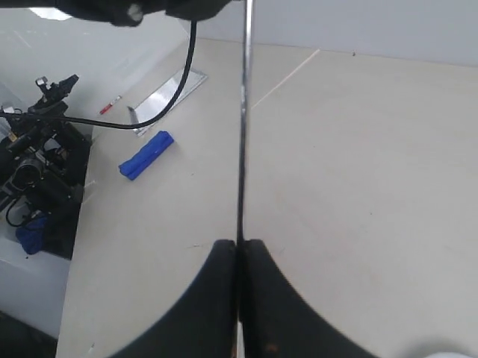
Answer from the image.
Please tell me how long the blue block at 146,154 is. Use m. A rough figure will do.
0.15 m

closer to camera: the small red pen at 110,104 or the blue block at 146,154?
the blue block

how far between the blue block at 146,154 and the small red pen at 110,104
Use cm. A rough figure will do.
113 cm

